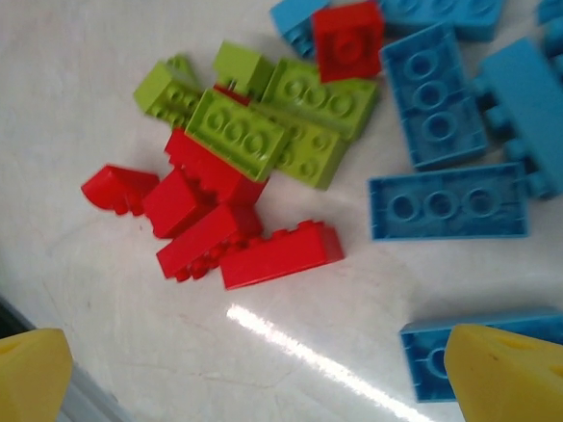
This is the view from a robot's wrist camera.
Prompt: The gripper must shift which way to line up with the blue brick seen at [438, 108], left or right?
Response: right

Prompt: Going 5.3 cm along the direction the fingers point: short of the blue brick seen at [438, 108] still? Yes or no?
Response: yes

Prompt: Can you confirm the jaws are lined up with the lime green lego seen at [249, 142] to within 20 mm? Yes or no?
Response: yes

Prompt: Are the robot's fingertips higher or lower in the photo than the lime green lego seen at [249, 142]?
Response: lower

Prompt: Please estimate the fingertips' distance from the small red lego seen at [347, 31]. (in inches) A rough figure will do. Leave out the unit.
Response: 6

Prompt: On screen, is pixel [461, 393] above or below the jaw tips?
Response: below

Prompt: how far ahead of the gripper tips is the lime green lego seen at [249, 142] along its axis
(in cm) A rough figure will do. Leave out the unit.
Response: 15

